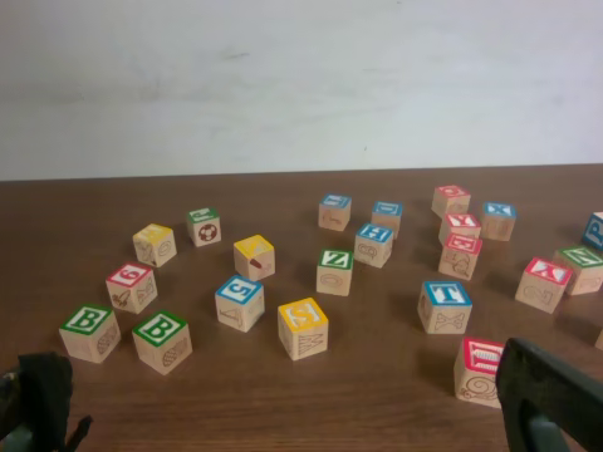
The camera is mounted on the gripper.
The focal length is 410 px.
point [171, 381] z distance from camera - 0.290 metres.
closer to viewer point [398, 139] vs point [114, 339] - Point [114, 339].
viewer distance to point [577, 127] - 0.624 metres.
